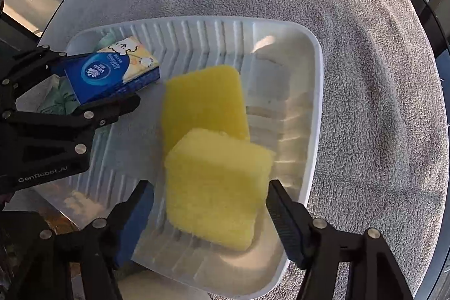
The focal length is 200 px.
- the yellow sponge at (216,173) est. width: 5.6 centimeters
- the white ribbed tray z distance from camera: 15.1 centimeters
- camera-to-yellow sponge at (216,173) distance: 9.9 centimeters
